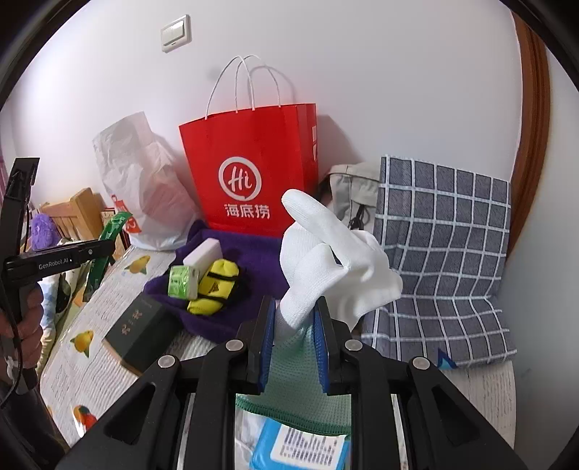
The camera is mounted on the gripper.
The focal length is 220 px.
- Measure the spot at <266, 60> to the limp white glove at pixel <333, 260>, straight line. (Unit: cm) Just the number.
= 43.3
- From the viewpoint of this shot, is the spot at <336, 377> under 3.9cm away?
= Nope
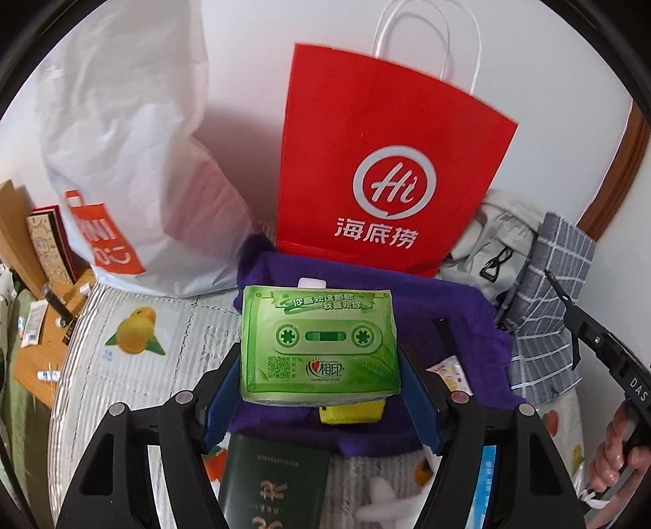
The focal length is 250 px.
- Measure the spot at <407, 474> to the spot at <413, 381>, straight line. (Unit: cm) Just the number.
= 20.8
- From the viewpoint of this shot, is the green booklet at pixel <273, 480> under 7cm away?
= Nope
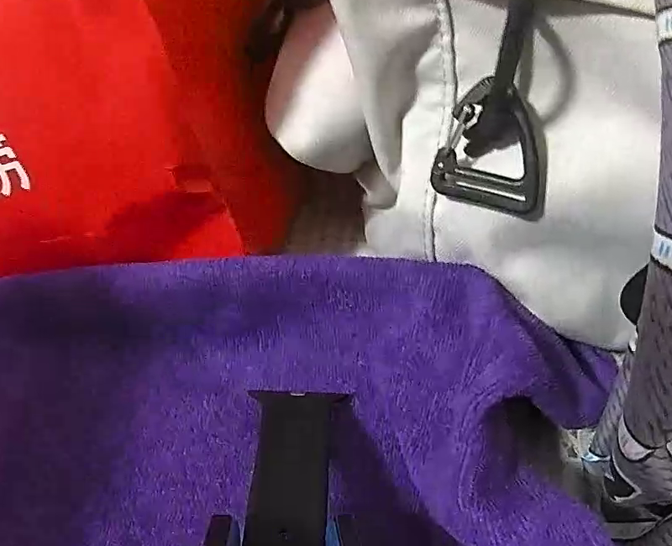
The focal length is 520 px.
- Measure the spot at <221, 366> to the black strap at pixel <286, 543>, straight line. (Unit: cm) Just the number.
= 8.8
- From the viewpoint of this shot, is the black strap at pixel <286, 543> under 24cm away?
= Yep
